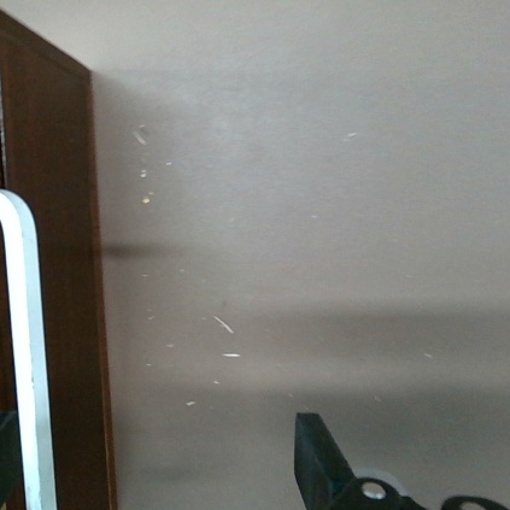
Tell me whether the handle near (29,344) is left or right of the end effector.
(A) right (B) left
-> B
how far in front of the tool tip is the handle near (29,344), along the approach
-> 1.7 cm.
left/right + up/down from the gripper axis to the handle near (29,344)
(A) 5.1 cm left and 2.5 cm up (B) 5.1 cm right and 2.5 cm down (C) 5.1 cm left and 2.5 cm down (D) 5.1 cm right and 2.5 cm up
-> A
